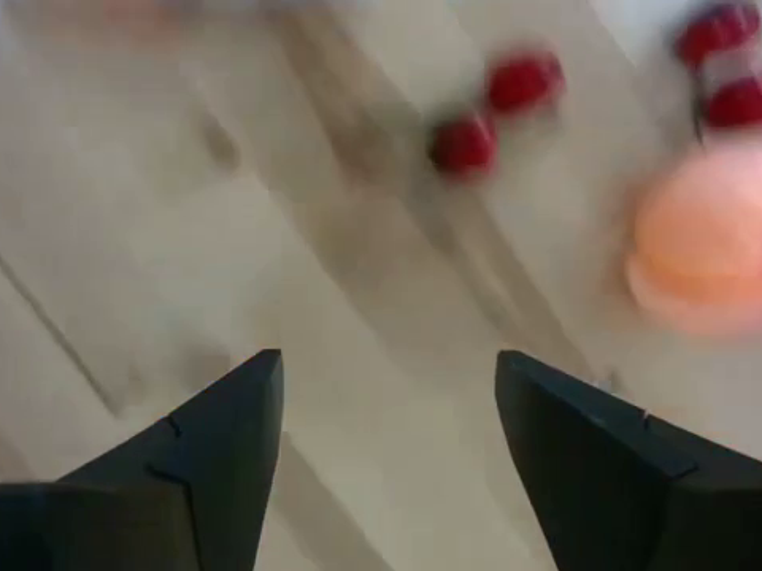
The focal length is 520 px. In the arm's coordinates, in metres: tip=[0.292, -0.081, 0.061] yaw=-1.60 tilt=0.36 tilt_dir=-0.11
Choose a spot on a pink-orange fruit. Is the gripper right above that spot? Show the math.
Pink-orange fruit: at (734, 235)
Going straight down, the gripper lands at: (379, 338)
Offset right in the picture ≈ 0.100 m
Offset up in the picture ≈ 0.033 m
Picture right, in the arm's axes = (cos(yaw), sin(yaw)) = (cos(-1.60), sin(-1.60)) = (-0.029, -1.000)
Picture up, in the arm's axes = (-sin(yaw), cos(yaw)) = (1.000, -0.029)
Move = offset right × picture right + offset up × picture up = 0.100 × (-0.029, -1.000) + 0.033 × (1.000, -0.029) = (0.030, -0.101) m
Goal = tip + move = (0.292, -0.081) + (0.030, -0.101) = (0.322, -0.182) m
Distance to move = √(0.030² + (-0.101)²) = 0.105 m
Lined up (within 0.02 m)? 0.105 ≥ 0.02, so no
